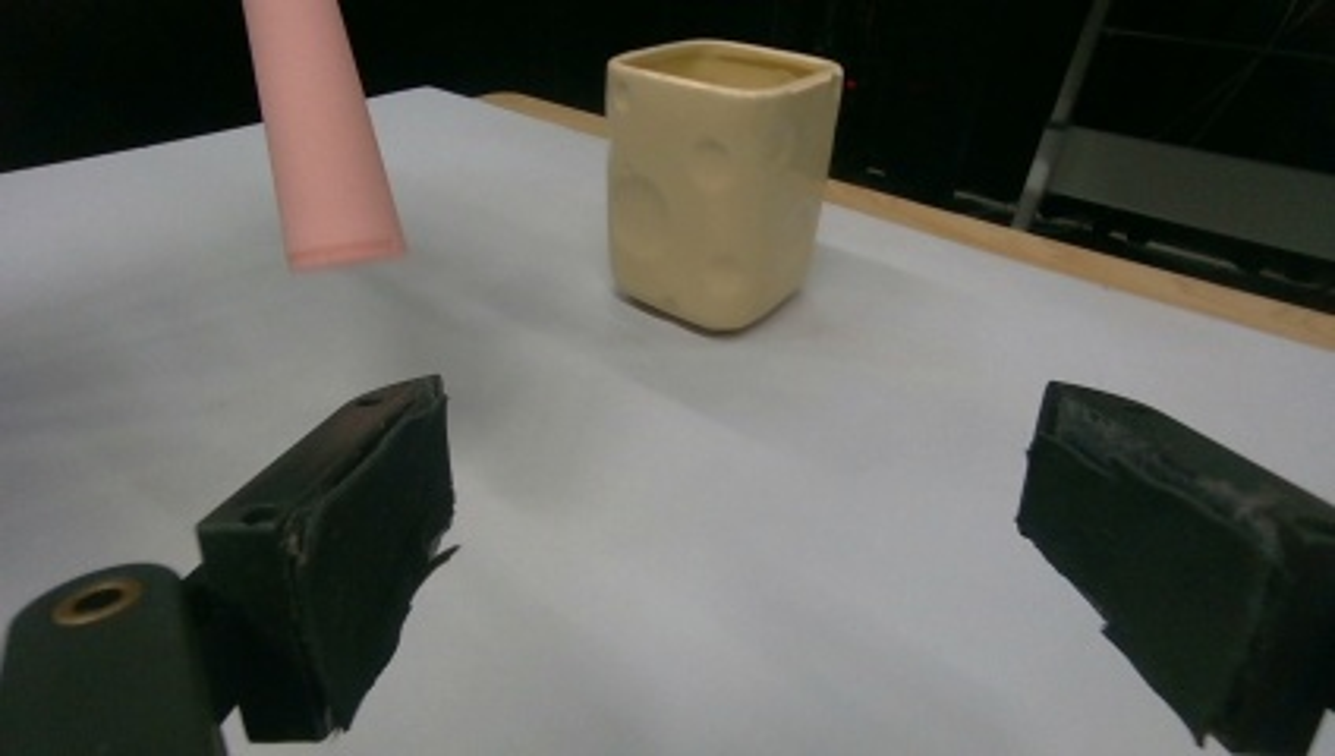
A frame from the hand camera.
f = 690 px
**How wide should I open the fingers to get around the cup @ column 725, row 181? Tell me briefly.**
9.9 centimeters or so.

